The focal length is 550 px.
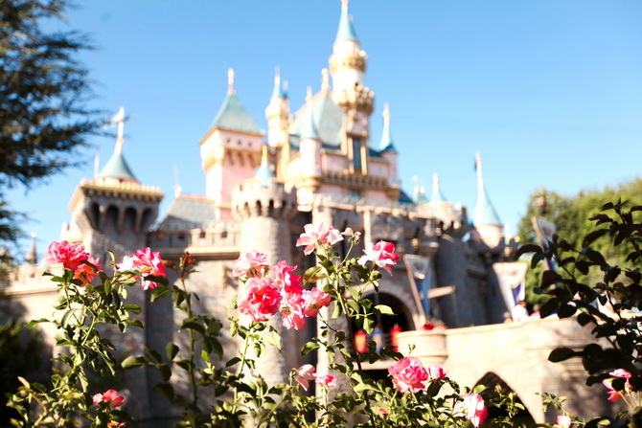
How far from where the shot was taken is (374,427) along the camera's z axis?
9.30 feet

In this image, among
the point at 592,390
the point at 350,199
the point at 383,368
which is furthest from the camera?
the point at 350,199

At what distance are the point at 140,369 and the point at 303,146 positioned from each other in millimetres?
10907

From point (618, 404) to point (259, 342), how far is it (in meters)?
7.84

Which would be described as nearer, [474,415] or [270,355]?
[474,415]

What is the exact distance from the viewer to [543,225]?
1455cm

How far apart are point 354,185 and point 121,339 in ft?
37.0

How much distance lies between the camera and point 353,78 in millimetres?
27062

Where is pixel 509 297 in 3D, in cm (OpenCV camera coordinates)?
(702, 311, 2044)

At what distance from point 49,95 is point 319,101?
16.9 m

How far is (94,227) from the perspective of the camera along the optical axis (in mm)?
18484

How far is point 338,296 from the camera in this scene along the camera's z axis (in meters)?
2.86

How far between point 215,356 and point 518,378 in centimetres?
989

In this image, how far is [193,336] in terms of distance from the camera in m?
2.29

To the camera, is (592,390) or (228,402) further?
(592,390)

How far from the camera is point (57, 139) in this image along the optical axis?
10555 millimetres

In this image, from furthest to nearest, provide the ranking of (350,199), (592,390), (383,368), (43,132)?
(350,199) → (383,368) → (43,132) → (592,390)

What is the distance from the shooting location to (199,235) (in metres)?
20.2

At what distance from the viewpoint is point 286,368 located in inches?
715

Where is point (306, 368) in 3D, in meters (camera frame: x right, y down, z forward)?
(-0.09, 0.89, 3.15)

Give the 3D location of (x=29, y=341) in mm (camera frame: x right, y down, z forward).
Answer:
(-10003, 4369, 18797)

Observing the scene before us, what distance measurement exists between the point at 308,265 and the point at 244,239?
8.22 feet

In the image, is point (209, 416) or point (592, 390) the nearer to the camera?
point (209, 416)
